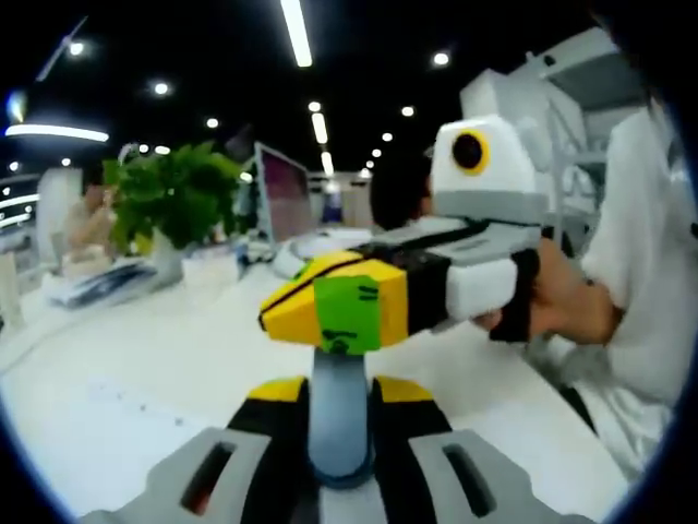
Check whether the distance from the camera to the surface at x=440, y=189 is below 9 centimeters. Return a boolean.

False

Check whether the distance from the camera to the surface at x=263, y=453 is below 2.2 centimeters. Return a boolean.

False

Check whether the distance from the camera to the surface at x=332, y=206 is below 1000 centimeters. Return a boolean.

True

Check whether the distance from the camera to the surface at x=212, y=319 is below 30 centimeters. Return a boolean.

True

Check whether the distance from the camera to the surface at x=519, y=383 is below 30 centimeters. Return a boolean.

True

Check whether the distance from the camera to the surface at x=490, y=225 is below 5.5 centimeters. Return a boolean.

False

